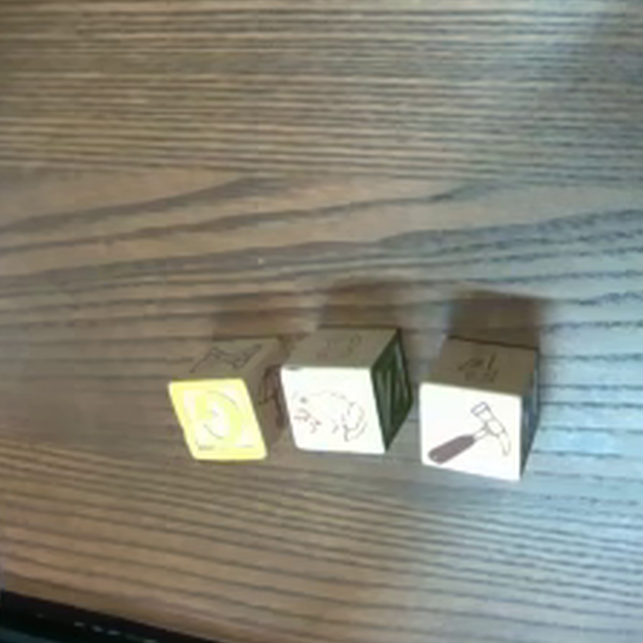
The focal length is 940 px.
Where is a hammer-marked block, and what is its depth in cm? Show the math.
Location: (480, 383)
Edge pixels: (468, 470), (486, 345)
Apparent size = sqrt((486 - 468)^2 + (470 - 345)^2) = 126 px
Physical size: about 3.8 cm
Depth = focal length * physical size / apparent size = 940 * 3.8 / 126 = 28.3 cm
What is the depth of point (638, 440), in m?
0.288
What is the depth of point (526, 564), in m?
0.319
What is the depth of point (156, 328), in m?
0.344
